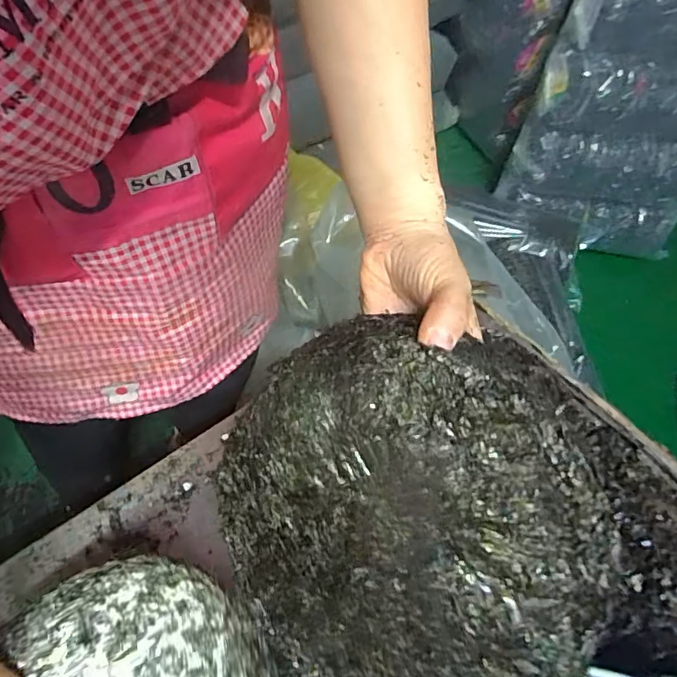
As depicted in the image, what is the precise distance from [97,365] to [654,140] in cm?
142.5

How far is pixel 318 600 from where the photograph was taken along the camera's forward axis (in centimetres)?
30.7

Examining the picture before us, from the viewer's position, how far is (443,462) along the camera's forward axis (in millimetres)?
274

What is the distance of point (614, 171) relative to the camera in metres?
1.39

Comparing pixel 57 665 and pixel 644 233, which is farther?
pixel 644 233

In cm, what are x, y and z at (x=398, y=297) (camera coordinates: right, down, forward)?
(3.9, -3.0, 35.6)

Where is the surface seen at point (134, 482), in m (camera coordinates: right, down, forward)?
(-0.203, 0.139, 0.506)

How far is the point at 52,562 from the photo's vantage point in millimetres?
458

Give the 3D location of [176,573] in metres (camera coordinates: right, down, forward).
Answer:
(-0.116, 0.163, 0.375)

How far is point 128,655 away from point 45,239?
291 millimetres

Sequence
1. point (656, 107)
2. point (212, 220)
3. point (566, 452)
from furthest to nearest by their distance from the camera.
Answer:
1. point (656, 107)
2. point (212, 220)
3. point (566, 452)

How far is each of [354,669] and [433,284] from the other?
217 mm

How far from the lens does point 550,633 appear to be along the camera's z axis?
0.27 meters

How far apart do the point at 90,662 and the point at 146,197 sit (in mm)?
315

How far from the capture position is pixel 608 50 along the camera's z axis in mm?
1157

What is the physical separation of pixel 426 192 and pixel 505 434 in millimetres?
168

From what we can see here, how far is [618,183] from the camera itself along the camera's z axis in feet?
4.64

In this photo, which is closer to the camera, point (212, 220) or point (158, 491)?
point (212, 220)

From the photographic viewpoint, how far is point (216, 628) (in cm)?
37.3

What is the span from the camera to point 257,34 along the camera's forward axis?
1.119ft

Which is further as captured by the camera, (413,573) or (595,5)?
(595,5)

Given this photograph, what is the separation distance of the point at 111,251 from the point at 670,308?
1.64 meters

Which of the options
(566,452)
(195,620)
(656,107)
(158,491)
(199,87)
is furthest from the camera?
(656,107)
